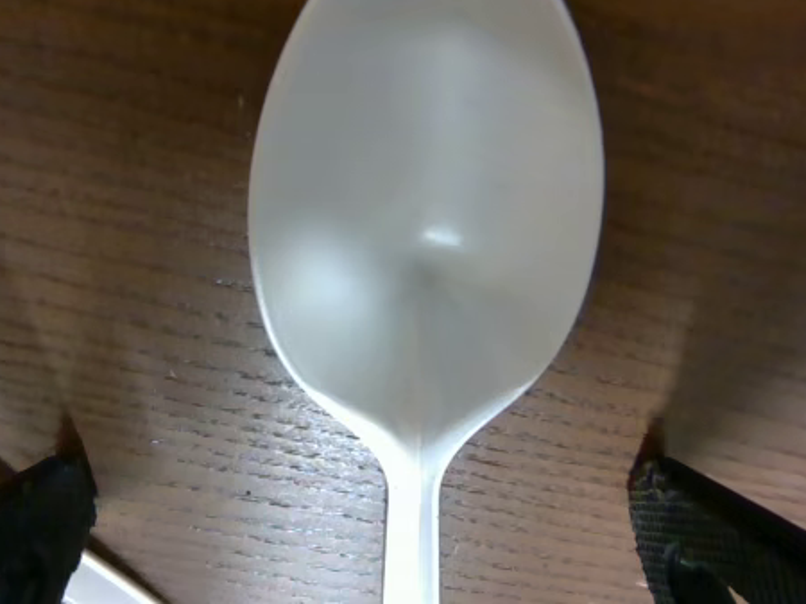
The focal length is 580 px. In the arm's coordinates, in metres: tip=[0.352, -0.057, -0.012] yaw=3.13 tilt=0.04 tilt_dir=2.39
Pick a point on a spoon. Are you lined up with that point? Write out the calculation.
Spoon: at (427, 180)
Spot straight below the gripper: (348, 488)
Error right in the image ≈ 0.008 m
Error up in the image ≈ 0.053 m
Image right, in the arm's axes = (cos(yaw), sin(yaw)) = (cos(3.13), sin(3.13)) = (-1.000, 0.012)
Image up, in the arm's axes = (-sin(yaw), cos(yaw)) = (-0.012, -1.000)
Move = error right × image right + error up × image up = 0.008 × (-1.000, 0.012) + 0.053 × (-0.012, -1.000) = (-0.009, -0.053) m
Target = tip + move = (0.352, -0.057) + (-0.009, -0.053) = (0.343, -0.110) m
Length of the move = √((-0.009)² + (-0.053)²) = 0.054 m
Lined up (within 0.02 m)? 0.054 ≥ 0.02, so no
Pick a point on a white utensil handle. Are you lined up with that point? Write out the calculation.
White utensil handle: at (414, 484)
Spot straight below the gripper: (348, 488)
Error right in the image ≈ 0.010 m
Error up in the image ≈ 0.008 m
Image right, in the arm's axes = (cos(yaw), sin(yaw)) = (cos(3.13), sin(3.13)) = (-1.000, 0.012)
Image up, in the arm's axes = (-sin(yaw), cos(yaw)) = (-0.012, -1.000)
Move = error right × image right + error up × image up = 0.010 × (-1.000, 0.012) + 0.008 × (-0.012, -1.000) = (-0.010, -0.008) m
Target = tip + move = (0.352, -0.057) + (-0.010, -0.008) = (0.342, -0.065) m
Length of the move = √((-0.010)² + (-0.008)²) = 0.013 m
Lined up (within 0.02 m)? 0.013 < 0.02, so yes
